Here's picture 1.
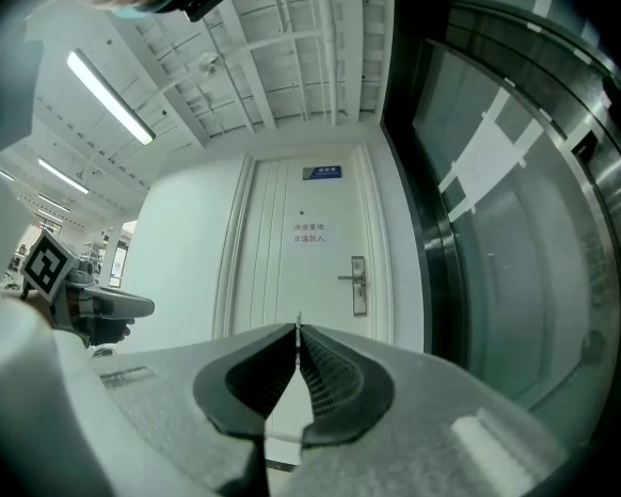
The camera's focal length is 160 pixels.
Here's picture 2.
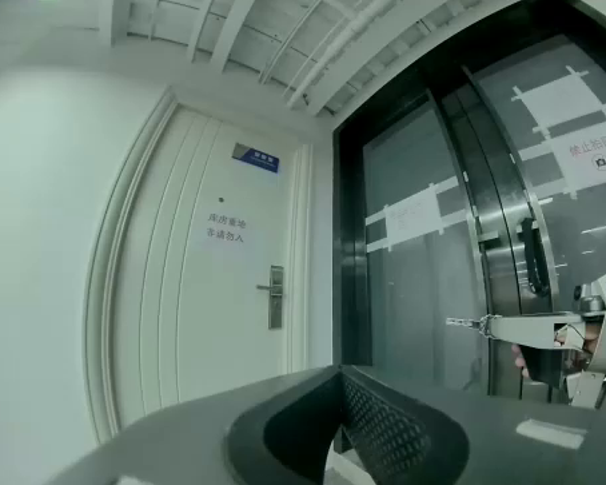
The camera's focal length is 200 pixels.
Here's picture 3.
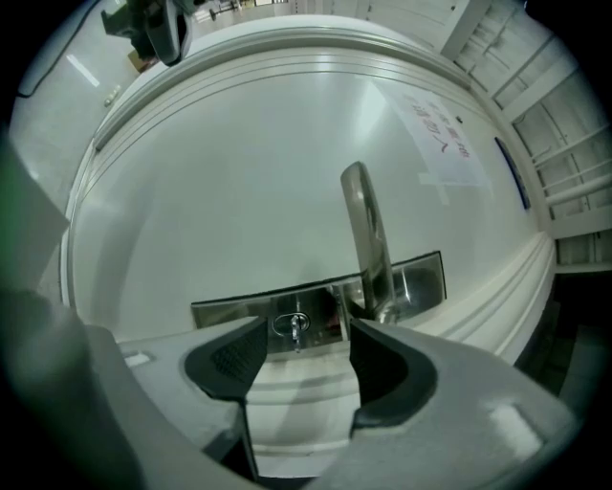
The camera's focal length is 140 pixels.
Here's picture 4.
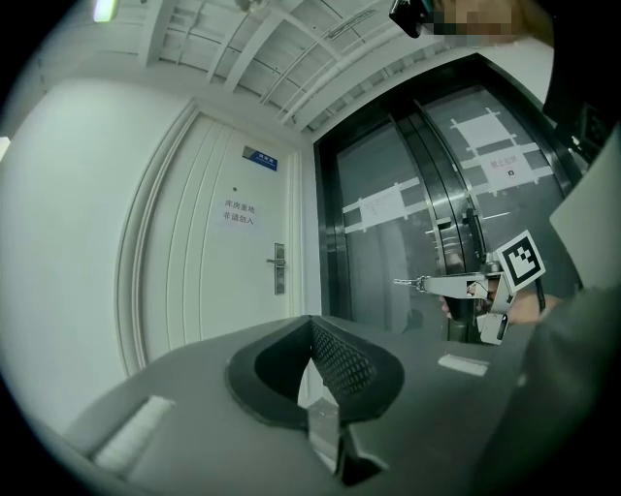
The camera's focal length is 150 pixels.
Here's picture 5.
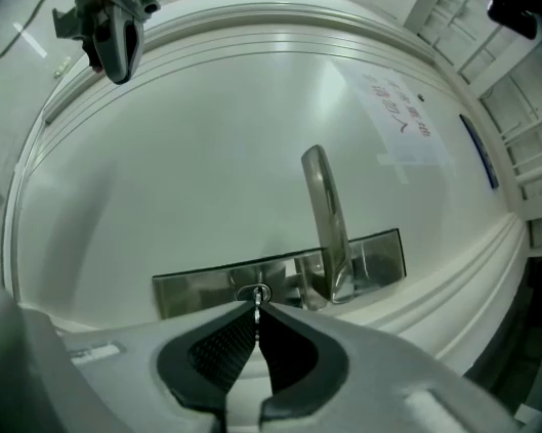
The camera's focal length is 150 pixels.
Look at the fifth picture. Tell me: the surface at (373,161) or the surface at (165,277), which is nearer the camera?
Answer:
the surface at (165,277)
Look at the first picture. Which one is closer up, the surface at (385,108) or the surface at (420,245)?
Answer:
the surface at (420,245)
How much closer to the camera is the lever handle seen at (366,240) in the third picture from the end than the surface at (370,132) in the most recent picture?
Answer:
12.4 cm
